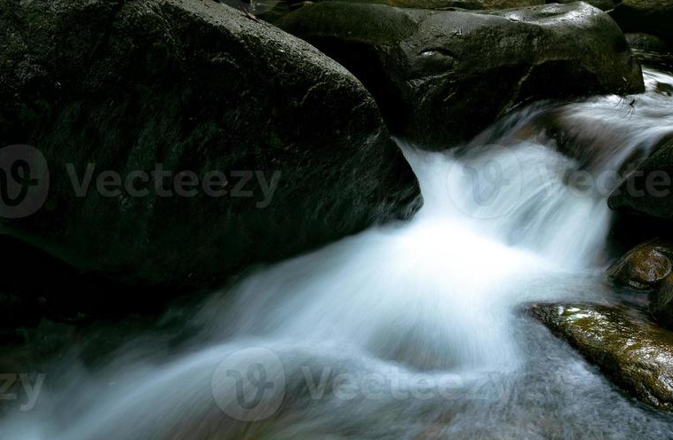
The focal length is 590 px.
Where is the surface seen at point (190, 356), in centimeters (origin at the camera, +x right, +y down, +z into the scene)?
(-87, 80, 351)

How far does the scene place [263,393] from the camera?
10.5ft

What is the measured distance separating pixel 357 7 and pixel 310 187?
2611 mm

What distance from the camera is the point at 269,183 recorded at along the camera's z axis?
3.62 metres

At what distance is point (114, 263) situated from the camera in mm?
3126

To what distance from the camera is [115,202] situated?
2.98 meters

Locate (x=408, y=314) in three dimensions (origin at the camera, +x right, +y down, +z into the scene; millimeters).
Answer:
(471, 619, 3936)

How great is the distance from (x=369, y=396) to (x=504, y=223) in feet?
7.85

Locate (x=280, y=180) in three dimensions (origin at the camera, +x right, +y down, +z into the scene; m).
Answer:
(-0.35, -0.25, 3.68)

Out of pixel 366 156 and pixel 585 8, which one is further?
pixel 585 8

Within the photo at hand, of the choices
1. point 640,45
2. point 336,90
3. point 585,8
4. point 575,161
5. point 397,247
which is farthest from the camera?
point 640,45

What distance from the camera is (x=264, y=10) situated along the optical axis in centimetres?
997

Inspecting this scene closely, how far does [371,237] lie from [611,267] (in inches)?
67.3

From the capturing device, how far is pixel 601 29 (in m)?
6.51

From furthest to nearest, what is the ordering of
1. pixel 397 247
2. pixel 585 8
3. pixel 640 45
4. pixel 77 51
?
pixel 640 45
pixel 585 8
pixel 397 247
pixel 77 51

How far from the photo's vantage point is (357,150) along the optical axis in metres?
4.03

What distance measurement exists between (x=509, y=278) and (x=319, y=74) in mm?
2027

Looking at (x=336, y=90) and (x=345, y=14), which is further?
(x=345, y=14)

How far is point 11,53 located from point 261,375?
203 centimetres

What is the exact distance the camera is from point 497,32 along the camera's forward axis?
223 inches

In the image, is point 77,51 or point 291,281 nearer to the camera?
point 77,51

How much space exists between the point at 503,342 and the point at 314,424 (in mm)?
1323

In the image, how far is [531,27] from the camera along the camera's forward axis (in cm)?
590
